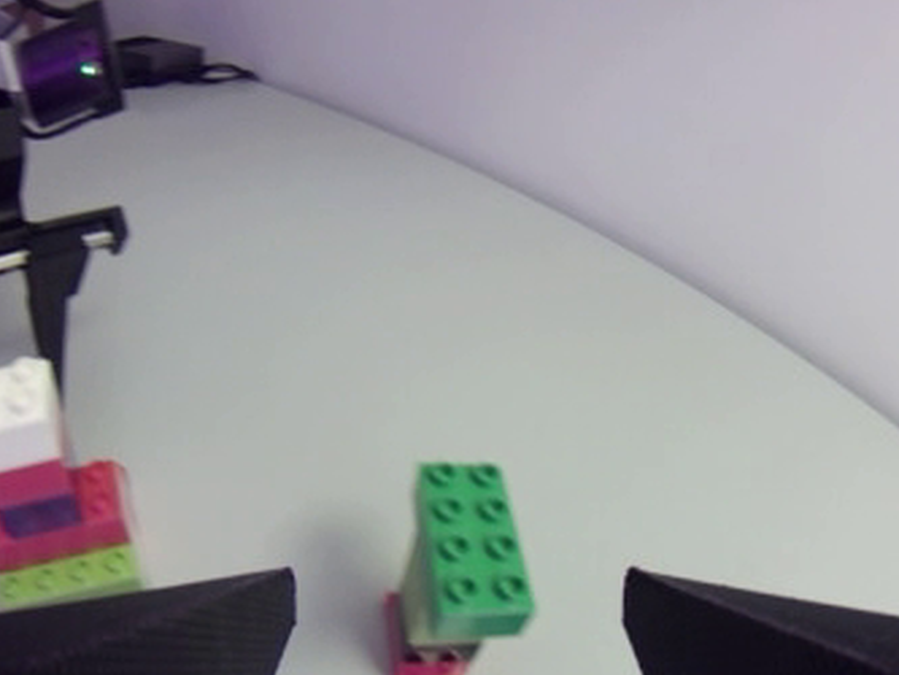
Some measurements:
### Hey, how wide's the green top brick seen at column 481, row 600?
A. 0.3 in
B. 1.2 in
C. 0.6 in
B

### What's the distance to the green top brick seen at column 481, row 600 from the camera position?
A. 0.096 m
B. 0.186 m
B

